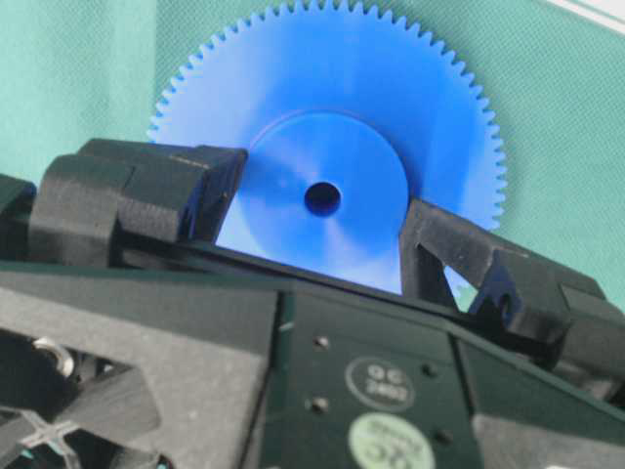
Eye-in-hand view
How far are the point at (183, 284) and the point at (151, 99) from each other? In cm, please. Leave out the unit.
10.2

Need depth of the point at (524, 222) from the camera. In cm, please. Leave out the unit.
20.6

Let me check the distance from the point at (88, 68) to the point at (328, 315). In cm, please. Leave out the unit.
12.2

